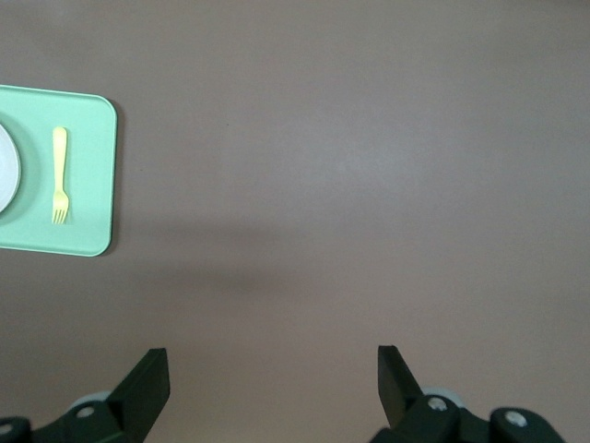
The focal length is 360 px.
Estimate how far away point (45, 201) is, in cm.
59.3
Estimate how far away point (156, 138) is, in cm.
58.6
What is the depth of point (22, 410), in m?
0.63
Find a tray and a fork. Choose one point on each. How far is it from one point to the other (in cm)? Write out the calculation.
Tray: at (88, 167), depth ≈ 58.8 cm
Fork: at (59, 176), depth ≈ 58.9 cm
Difference in the image plane ≈ 5.1 cm
Depth difference = 58.9 - 58.8 = 0.1 cm
Distance = √(difference in the image plane² + depth difference²) = √(5.1² + 0.1²) = 5.1 cm
